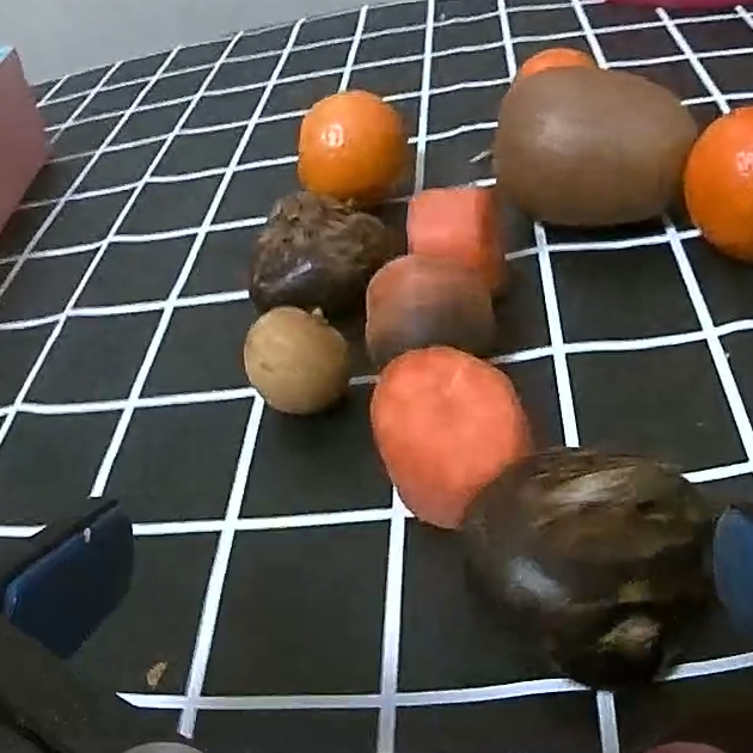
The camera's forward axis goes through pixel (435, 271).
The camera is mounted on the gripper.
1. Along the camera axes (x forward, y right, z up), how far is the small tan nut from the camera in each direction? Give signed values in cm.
(20.7, -3.0, -1.5)
